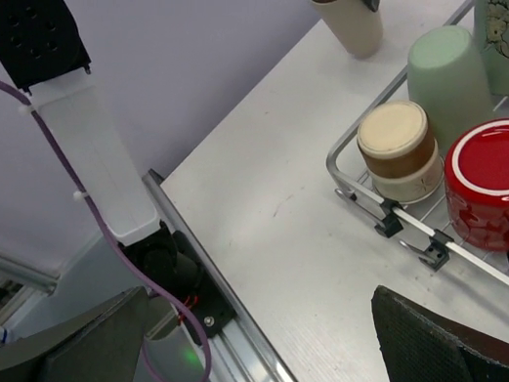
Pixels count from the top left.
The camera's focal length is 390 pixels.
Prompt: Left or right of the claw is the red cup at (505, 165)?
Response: Right

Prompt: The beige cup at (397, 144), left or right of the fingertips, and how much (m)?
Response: 0.124m right

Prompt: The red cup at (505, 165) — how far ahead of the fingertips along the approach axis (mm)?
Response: 148mm

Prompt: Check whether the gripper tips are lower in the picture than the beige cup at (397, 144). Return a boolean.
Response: True

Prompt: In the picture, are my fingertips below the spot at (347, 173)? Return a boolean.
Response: True

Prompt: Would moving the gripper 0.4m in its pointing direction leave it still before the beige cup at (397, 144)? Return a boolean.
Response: False

